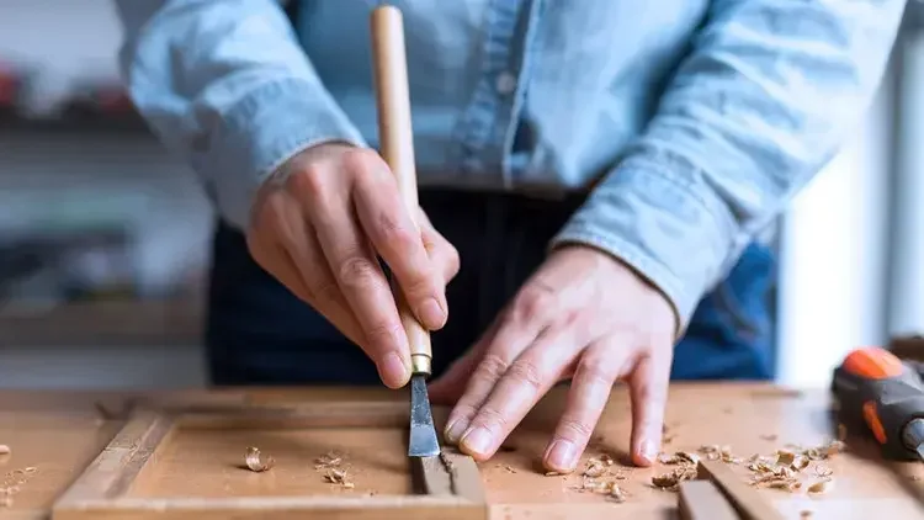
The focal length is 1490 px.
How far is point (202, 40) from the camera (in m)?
0.933
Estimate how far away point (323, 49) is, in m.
0.997
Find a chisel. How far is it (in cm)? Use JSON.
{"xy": [408, 190], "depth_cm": 81.7}
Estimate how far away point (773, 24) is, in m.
0.936
